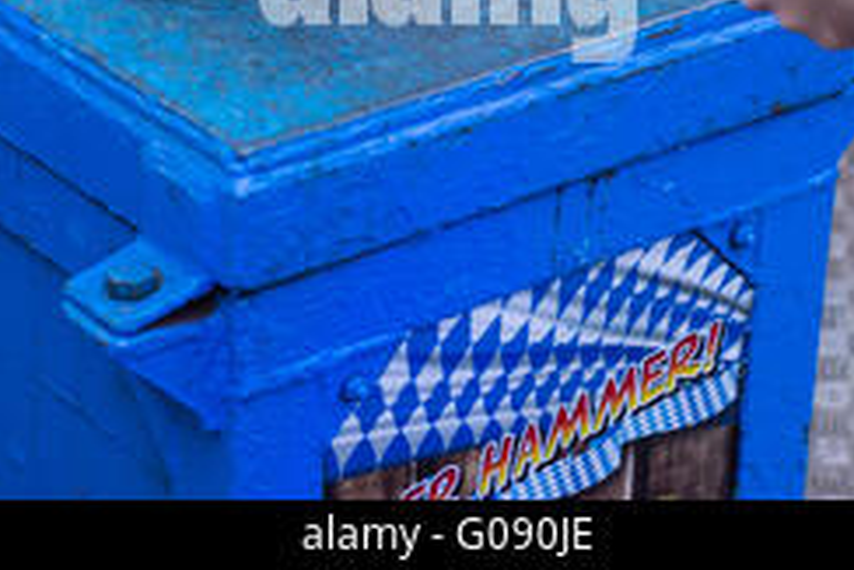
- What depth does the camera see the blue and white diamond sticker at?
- Its depth is about 2.02 metres.
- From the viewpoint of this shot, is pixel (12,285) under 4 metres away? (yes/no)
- Yes.
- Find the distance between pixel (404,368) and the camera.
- Maybe 1.96 metres.
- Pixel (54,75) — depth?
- It's roughly 1.95 metres from the lens.
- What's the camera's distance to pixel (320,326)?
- Pixel (320,326) sits about 1.91 metres away.
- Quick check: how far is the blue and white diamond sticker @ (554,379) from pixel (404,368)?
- ~0.11 metres
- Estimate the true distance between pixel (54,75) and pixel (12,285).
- It's about 0.16 metres.
